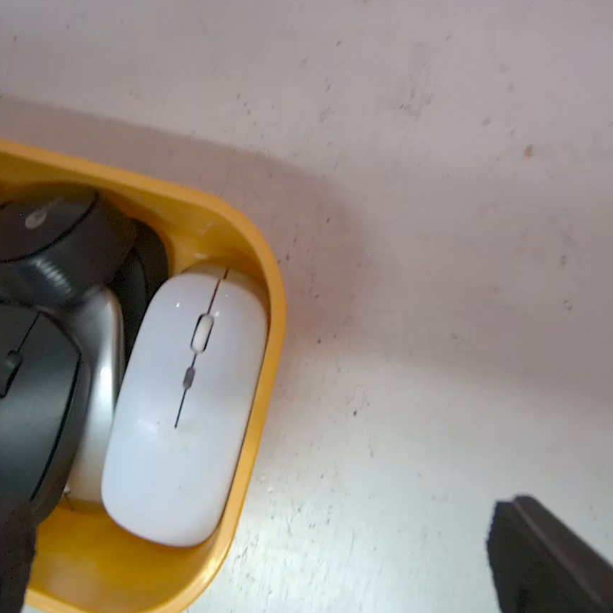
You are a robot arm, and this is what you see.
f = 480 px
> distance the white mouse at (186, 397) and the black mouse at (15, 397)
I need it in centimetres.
About 7.5 centimetres, straight-line.
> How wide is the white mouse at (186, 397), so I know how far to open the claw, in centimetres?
Somewhere near 5.7 centimetres.
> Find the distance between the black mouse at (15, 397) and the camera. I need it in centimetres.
It's roughly 21.1 centimetres from the lens.
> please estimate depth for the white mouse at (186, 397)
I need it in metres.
About 0.209 metres.
